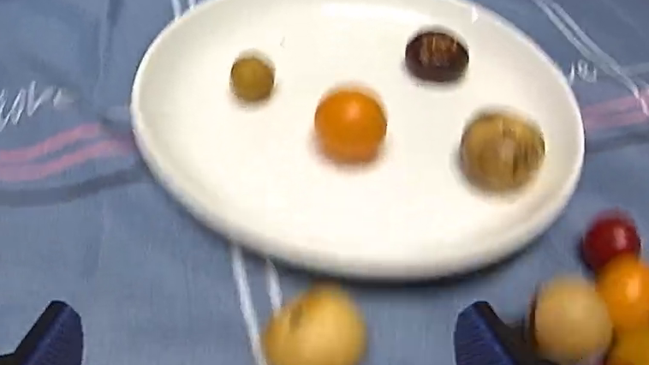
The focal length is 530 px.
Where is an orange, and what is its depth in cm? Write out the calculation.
Pixel: (349, 119)
Edges: (350, 88), (350, 163)
Apparent size = 163 - 88 = 75 px
Actual size ≈ 3.8 cm
Depth = focal length · actual size / apparent size = 530 · 3.8 / 75 = 26.9 cm
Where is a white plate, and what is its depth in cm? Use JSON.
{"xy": [245, 170], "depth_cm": 27.4}
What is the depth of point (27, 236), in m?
0.245
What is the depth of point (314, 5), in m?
0.370
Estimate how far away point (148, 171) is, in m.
0.264
